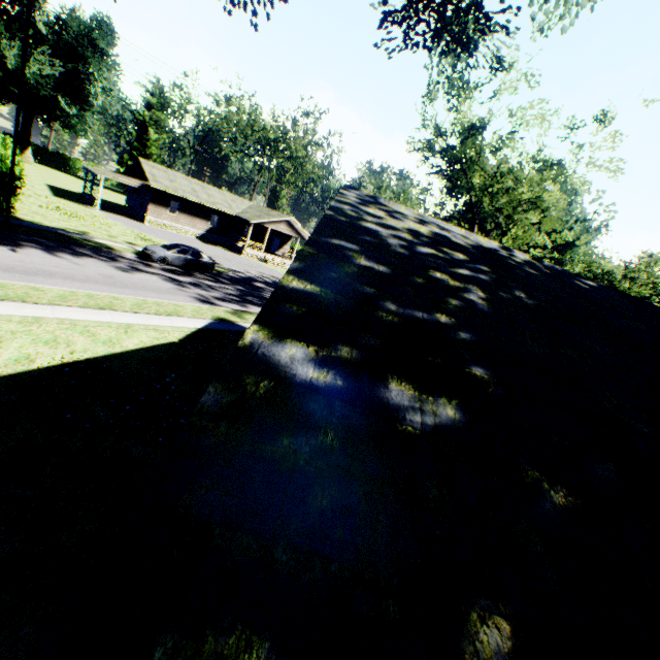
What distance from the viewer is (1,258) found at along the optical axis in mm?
14578

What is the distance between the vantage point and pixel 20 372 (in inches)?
329

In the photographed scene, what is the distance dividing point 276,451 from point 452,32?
2512 cm

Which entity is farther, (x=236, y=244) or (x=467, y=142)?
(x=236, y=244)

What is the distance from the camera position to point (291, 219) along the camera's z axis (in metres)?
43.9

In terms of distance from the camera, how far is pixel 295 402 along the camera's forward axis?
1596 mm

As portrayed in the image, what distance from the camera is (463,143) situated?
21.8m

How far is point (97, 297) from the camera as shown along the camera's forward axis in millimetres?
14070

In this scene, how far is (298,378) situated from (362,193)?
16.3ft

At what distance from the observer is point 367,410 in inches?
67.2

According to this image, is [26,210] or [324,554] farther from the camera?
[26,210]

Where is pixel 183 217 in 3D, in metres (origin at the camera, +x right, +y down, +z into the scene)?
(-17.78, -13.67, 39.94)

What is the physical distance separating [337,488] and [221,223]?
46.6 m

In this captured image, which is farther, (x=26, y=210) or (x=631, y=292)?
(x=631, y=292)

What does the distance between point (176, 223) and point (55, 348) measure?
34.4 metres

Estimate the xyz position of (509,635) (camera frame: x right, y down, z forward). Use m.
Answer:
(0.60, 1.02, 1.10)

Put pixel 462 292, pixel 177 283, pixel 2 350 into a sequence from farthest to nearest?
pixel 177 283 > pixel 2 350 > pixel 462 292

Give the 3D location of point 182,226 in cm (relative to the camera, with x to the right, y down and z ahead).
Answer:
(-1804, -1263, 4022)

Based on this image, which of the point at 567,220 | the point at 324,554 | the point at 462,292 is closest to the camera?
the point at 324,554

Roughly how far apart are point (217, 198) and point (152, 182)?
863 centimetres

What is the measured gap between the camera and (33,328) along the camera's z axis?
1041 centimetres

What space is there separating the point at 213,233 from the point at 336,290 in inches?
1772

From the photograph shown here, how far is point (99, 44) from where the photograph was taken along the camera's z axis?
160 ft
